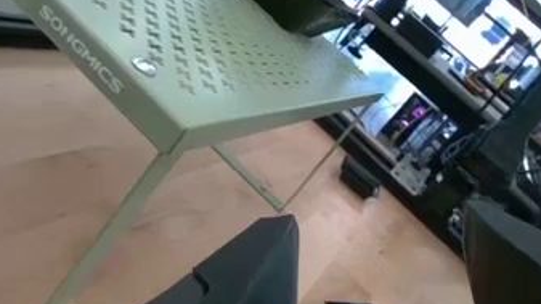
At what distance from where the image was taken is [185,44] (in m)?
0.223

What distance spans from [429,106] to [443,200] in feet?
1.511

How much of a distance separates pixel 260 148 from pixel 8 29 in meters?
0.267

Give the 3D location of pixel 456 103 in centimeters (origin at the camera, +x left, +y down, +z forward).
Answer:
(-41.0, -10.6, 110.2)

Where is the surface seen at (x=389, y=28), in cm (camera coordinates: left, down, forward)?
(-27.9, -28.9, 118.3)

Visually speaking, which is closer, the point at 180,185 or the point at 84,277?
the point at 84,277

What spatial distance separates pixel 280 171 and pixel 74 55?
1.342ft

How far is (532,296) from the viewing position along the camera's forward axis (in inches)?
2.91

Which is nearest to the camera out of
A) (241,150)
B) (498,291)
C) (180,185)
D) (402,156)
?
(498,291)

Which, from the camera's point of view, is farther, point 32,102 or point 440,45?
point 440,45

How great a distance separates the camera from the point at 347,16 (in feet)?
1.248

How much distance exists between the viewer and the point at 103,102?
0.454 metres

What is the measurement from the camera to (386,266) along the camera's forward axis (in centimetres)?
55.0

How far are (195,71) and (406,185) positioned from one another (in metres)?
0.601

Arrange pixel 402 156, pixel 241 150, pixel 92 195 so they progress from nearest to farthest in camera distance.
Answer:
pixel 92 195
pixel 241 150
pixel 402 156

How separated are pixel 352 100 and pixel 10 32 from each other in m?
0.283

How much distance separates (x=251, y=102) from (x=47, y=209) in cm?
17.2

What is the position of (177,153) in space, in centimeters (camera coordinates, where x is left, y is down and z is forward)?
(3.0, 0.0, 17.6)

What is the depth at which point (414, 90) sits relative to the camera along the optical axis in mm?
1165

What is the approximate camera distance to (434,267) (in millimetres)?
630

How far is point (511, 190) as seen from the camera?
2.400 ft

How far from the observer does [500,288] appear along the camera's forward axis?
0.276 ft

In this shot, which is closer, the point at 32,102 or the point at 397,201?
the point at 32,102
